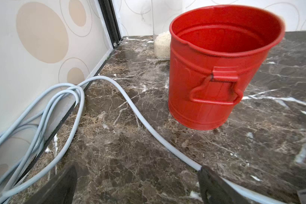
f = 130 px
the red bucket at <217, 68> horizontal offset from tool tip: 6.7 centimeters to the right
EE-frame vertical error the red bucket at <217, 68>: 6.5 centimeters up
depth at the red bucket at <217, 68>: 10.2 centimeters
